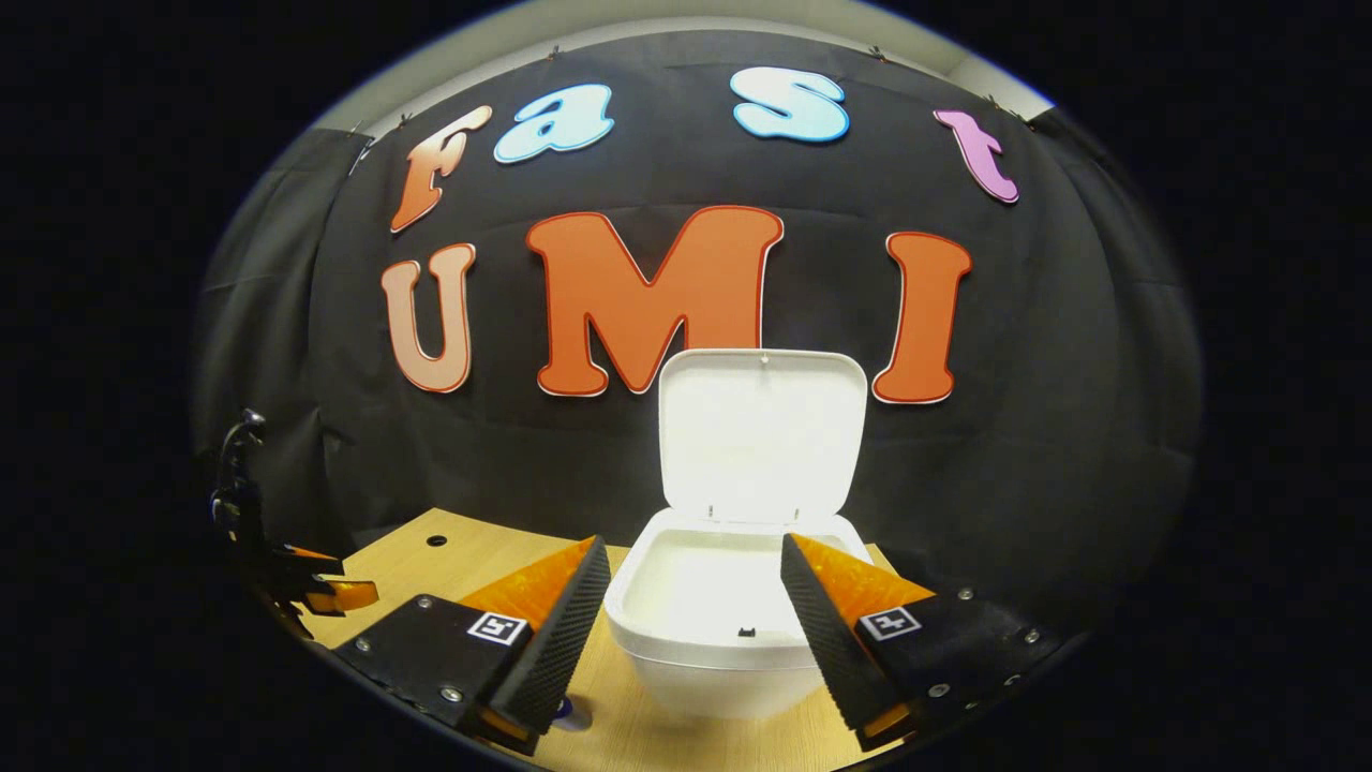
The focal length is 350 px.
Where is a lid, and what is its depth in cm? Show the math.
Pixel: (759, 405)
Edges: (659, 436), (861, 436)
Apparent size = 861 - 659 = 202 px
True size ~ 18.1 cm
Distance from the camera = focal length * true size / apparent size = 350 * 18.1 / 202 = 31.4 cm
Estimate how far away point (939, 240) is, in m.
0.340
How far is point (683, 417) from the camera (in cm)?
30.5
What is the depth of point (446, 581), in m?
0.424
